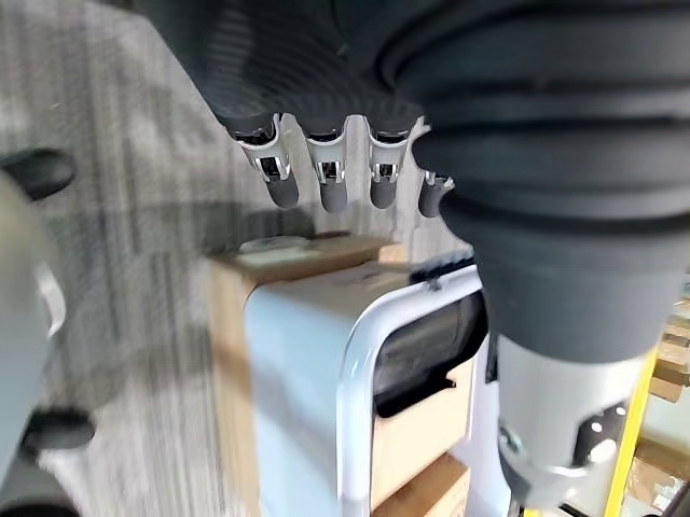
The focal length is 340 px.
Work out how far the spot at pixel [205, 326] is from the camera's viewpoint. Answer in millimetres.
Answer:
668 mm.
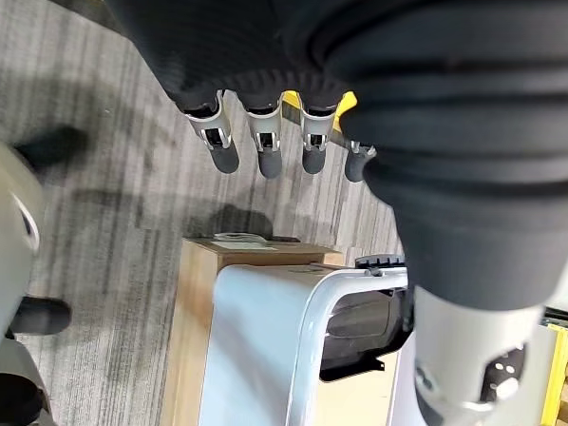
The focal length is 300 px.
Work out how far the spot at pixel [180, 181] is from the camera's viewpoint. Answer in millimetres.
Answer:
668 mm.
